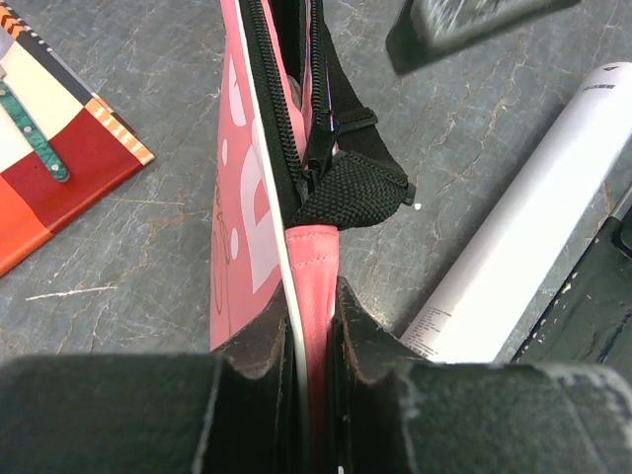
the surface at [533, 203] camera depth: 32.6 centimeters.
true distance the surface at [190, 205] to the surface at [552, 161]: 32.7 centimeters.
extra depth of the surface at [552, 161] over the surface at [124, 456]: 31.5 centimeters.
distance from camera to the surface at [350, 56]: 41.1 centimeters.
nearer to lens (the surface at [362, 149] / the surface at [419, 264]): The surface at [362, 149].
